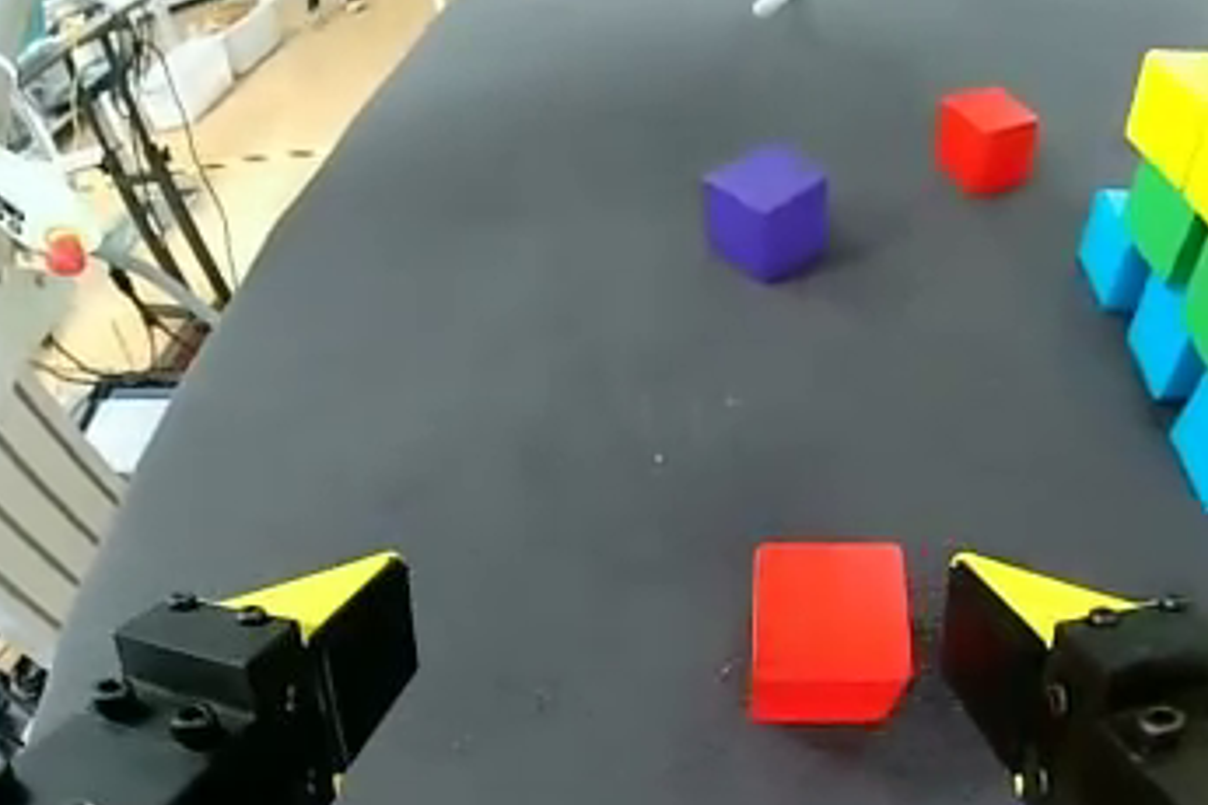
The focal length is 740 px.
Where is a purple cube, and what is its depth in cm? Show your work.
Pixel: (765, 201)
Endpoints: (765, 148), (765, 281)
Apparent span = 281 - 148 = 133 px
Real span ≈ 4.5 cm
Distance from the camera = focal length * real span / apparent span = 740 * 4.5 / 133 = 25.0 cm
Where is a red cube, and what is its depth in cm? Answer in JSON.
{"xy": [828, 596], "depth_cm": 13.2}
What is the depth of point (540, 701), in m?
0.15
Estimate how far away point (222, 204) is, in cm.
180.2
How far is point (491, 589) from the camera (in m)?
0.17
